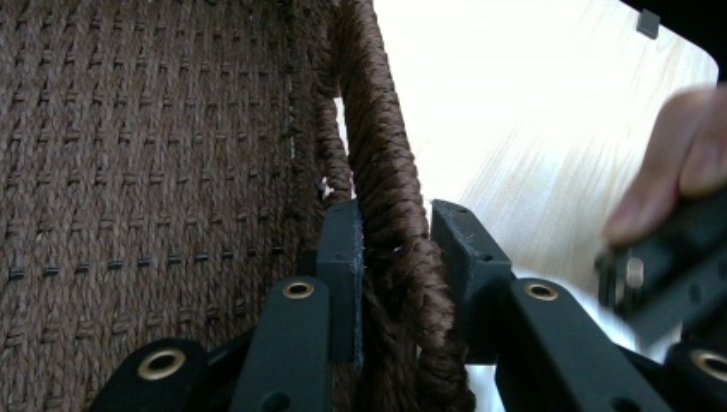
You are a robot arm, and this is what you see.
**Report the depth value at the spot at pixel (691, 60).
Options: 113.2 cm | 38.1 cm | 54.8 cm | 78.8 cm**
38.1 cm

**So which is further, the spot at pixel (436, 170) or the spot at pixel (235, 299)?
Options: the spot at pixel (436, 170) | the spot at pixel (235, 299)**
the spot at pixel (436, 170)

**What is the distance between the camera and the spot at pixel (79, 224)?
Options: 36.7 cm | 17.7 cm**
17.7 cm

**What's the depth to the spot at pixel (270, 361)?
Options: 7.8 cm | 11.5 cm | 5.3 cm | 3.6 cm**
5.3 cm

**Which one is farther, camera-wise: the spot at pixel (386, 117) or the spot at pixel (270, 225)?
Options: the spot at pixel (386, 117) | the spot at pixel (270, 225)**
the spot at pixel (270, 225)

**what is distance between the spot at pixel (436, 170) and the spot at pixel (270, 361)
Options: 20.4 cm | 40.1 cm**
20.4 cm

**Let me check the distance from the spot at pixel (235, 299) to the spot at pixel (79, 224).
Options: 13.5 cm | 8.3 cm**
8.3 cm

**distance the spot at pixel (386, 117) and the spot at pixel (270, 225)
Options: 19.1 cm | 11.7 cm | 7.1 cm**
11.7 cm

